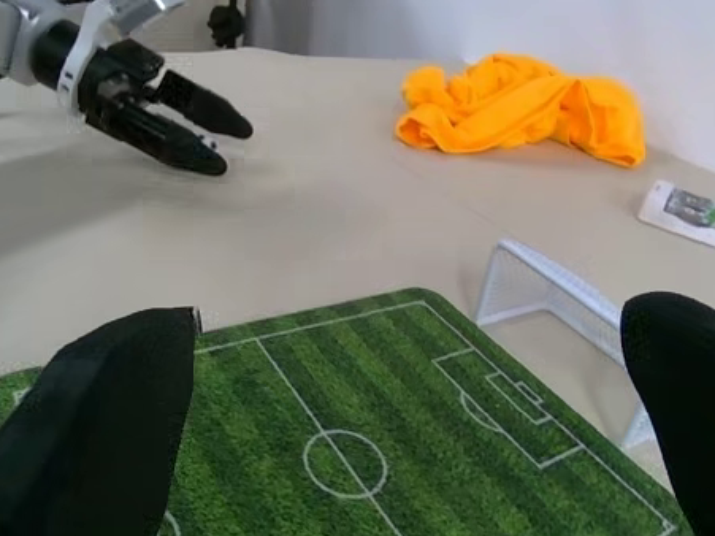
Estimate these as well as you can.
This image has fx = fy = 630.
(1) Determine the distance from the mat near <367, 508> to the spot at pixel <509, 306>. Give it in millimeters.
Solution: Around 184 mm, point to point.
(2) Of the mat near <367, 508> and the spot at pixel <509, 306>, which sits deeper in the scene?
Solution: The spot at pixel <509, 306> is the farther one.
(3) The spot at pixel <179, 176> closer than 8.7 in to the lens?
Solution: no
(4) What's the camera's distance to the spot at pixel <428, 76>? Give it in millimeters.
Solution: 672 mm, roughly.
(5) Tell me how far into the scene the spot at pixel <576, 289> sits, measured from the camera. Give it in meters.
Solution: Depth: 0.290 m.
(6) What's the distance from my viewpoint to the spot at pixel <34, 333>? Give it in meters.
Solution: Depth: 0.296 m.
